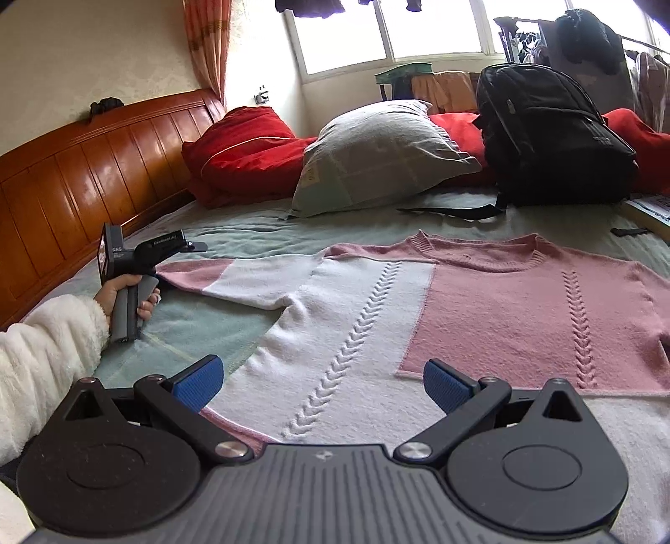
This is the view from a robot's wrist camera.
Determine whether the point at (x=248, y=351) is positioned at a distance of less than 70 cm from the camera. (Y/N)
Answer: Y
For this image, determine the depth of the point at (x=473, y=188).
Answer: 65.0 cm
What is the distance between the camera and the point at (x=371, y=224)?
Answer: 59.2 cm
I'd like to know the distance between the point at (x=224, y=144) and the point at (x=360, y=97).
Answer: 165.5 cm
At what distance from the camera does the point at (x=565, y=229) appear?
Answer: 40.8 cm
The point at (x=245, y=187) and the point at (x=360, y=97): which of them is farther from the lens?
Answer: The point at (x=360, y=97)
